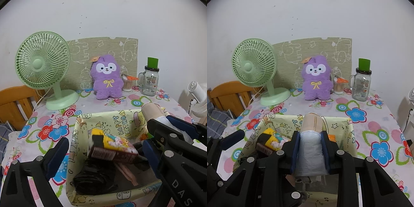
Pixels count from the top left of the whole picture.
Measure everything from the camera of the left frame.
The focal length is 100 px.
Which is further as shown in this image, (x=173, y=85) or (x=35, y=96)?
(x=173, y=85)

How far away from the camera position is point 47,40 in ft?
0.734

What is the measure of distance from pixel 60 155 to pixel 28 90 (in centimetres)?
57.9

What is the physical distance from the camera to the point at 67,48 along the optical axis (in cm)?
27.1

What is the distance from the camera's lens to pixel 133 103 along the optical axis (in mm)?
396

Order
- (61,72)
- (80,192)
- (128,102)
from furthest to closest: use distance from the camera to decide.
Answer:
(128,102), (61,72), (80,192)

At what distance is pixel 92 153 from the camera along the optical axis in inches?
4.44

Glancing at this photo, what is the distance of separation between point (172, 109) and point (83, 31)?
1.814 ft

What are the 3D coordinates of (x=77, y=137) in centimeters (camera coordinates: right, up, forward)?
(-4.3, -5.5, 15.0)

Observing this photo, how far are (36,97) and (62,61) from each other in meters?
0.355

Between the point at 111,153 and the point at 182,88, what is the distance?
82.0cm

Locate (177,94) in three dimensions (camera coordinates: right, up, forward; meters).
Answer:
(0.599, 0.089, 0.626)

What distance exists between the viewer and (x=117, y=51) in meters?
0.464

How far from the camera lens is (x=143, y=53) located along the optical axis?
0.472 meters

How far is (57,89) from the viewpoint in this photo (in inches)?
16.22

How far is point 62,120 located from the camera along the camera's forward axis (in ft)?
1.076

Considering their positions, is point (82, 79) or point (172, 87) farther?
point (172, 87)
